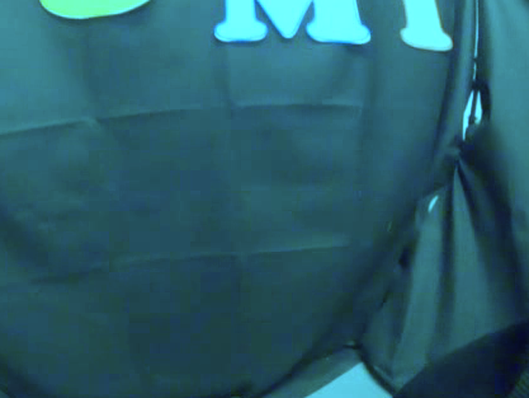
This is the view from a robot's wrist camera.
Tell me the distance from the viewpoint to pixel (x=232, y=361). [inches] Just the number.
40.0
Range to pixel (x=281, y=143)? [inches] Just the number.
34.8
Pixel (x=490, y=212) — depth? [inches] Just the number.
38.2
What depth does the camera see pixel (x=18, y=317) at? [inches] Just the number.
31.1
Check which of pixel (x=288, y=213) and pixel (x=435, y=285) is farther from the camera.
pixel (x=435, y=285)
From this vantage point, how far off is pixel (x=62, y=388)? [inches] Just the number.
35.1
